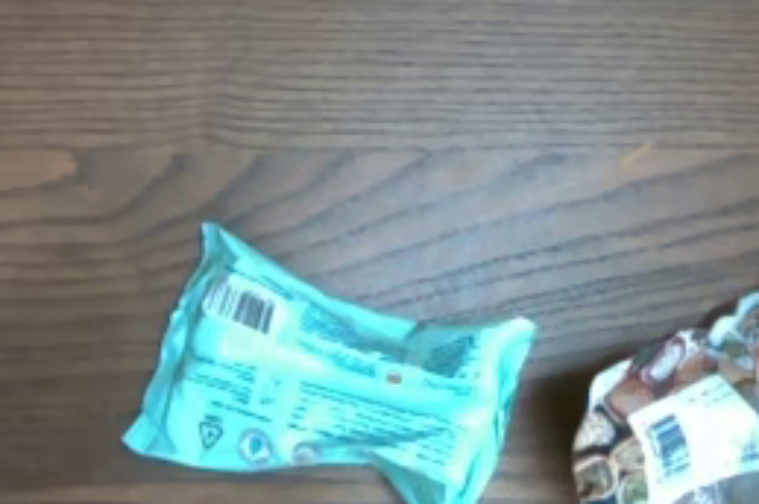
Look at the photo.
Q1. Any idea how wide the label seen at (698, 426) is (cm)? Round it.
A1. 5 cm.

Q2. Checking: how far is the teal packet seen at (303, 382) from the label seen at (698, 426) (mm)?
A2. 141 mm.

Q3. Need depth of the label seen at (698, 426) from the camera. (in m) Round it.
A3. 0.34 m.

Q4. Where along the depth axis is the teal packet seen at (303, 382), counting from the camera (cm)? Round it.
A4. 33 cm.

